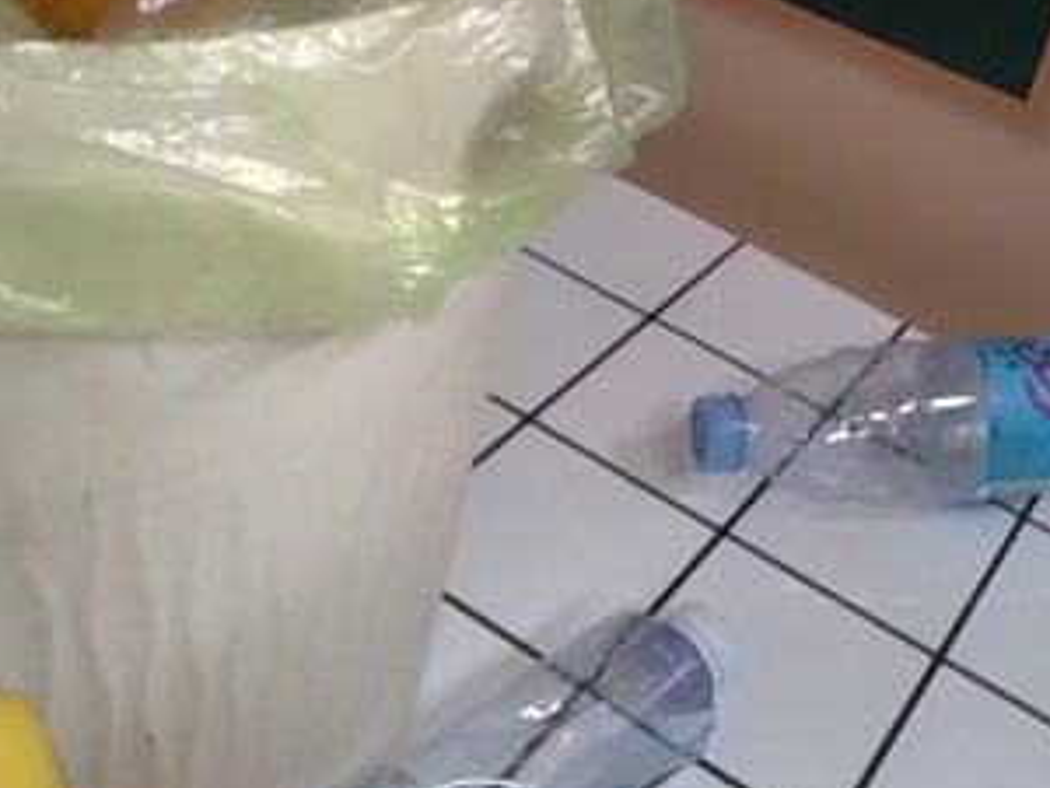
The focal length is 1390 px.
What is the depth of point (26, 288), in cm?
23.2
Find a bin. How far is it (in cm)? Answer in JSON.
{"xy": [43, 372], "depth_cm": 24.9}
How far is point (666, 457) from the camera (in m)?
0.602
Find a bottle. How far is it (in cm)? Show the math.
Position in the image: (915, 425)
Opposite edges: (911, 345), (918, 506)
Apparent size = √((918 − 911)² + (506 − 345)²) = 161 px
Real size ≈ 6.9 cm
Distance = focal length × real size ÷ apparent size = 1390 × 6.9 ÷ 161 = 59.6 cm
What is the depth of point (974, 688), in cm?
53.1
